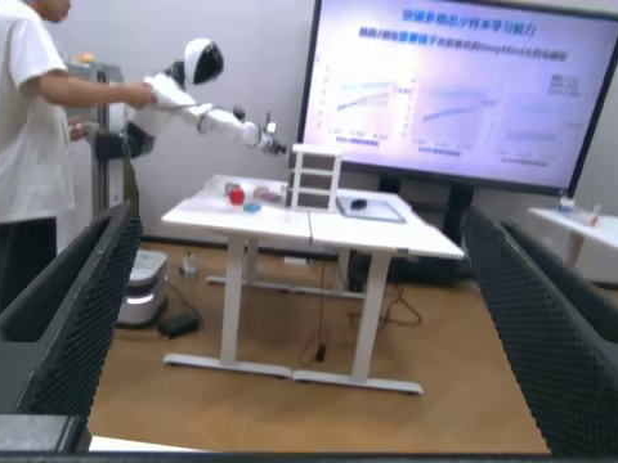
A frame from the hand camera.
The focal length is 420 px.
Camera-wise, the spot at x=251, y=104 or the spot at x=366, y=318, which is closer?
The spot at x=366, y=318
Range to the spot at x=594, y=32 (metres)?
2.7 meters
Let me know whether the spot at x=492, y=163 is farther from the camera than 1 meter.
Yes
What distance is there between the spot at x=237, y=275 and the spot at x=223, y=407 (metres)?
0.5 meters
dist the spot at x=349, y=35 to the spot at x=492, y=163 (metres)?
1.3 meters
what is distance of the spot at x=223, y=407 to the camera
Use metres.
1.7 meters
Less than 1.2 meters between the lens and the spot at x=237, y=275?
No
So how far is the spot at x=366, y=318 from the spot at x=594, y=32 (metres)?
2.4 meters
